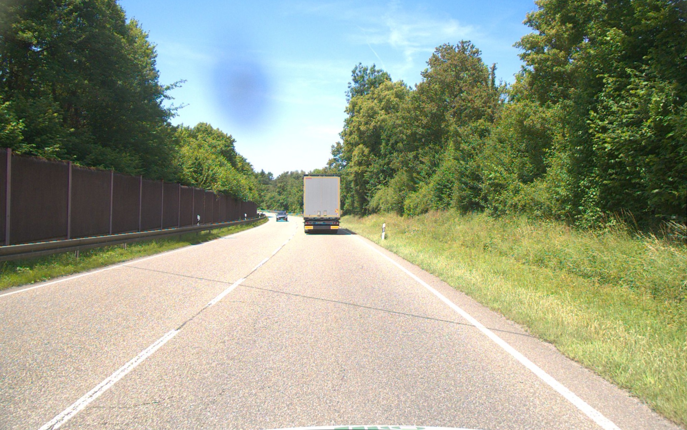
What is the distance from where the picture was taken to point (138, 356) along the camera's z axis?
6191 mm

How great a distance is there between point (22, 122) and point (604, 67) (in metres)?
17.0

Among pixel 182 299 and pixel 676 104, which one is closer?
pixel 182 299

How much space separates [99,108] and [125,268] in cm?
1730

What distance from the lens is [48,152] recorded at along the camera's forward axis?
18675mm

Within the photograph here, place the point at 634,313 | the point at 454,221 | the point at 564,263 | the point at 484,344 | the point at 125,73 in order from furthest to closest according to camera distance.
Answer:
the point at 454,221 > the point at 125,73 > the point at 564,263 > the point at 634,313 > the point at 484,344

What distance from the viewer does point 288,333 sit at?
735cm

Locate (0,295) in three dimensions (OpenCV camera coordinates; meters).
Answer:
(-6.63, 1.52, 10.98)

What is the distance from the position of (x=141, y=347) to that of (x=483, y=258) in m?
14.3

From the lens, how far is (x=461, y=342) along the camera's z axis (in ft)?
22.7

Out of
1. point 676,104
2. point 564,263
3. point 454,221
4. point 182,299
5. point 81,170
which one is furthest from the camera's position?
point 454,221

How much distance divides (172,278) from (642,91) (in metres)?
11.5

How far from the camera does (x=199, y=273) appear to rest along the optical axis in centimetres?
1467

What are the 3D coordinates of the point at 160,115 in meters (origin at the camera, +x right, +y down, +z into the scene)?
(-10.70, -5.20, 32.74)

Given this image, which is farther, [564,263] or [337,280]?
[564,263]

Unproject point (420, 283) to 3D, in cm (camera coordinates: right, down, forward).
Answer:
(155, 151, 1260)

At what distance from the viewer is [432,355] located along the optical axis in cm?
633

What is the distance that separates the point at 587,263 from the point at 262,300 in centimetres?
755

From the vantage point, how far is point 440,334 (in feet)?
24.3

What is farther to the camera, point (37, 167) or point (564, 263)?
point (37, 167)

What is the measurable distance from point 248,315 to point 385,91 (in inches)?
2750

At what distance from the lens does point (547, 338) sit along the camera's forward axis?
23.5 feet

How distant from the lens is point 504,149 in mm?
27089
